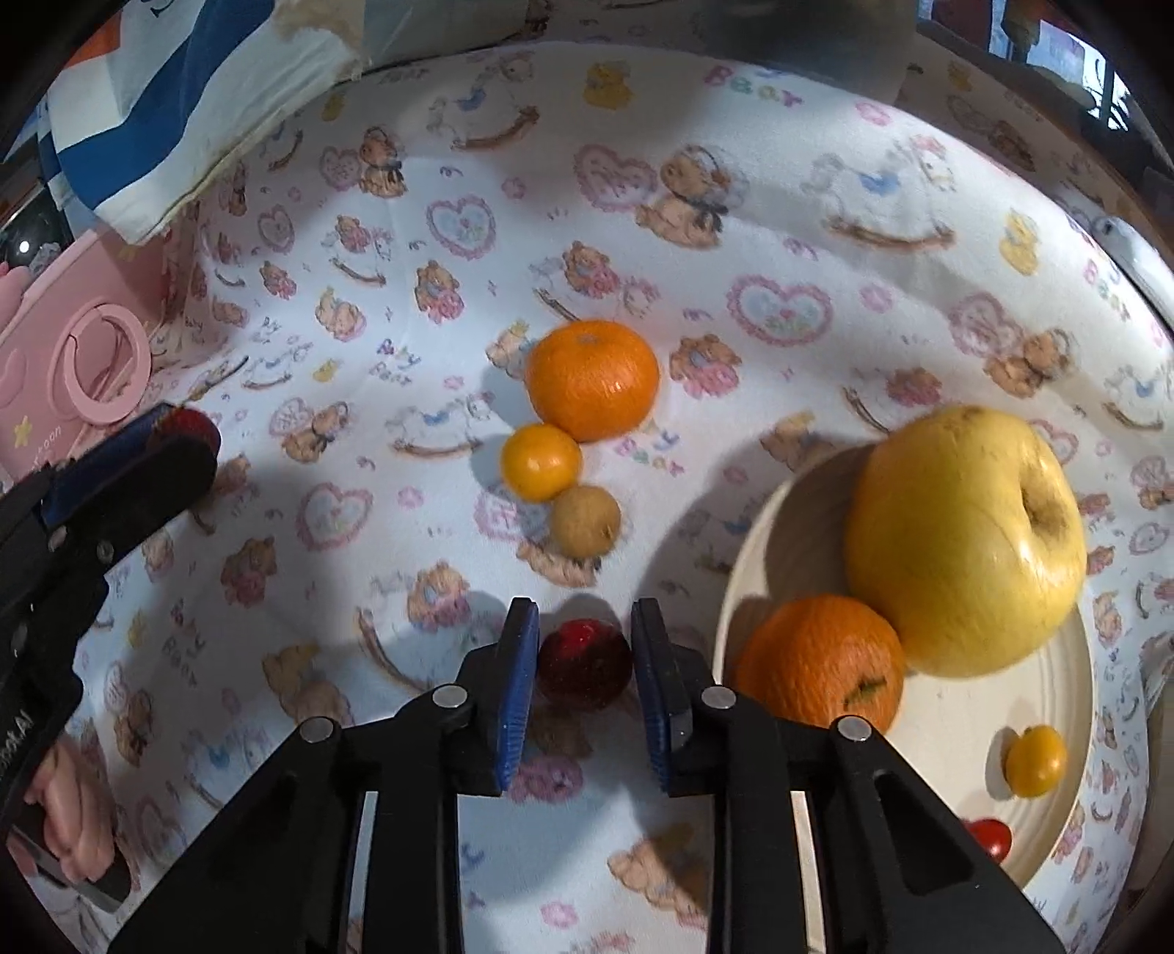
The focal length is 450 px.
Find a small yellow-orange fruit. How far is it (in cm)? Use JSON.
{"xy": [541, 463], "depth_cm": 14.8}
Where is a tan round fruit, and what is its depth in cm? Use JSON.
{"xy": [585, 519], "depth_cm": 13.9}
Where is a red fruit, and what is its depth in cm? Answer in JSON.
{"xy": [585, 663], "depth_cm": 11.4}
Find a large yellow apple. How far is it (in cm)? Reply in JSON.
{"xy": [965, 540], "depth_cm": 8.1}
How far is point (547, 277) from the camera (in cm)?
16.8
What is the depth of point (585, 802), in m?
0.108
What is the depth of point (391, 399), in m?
0.195
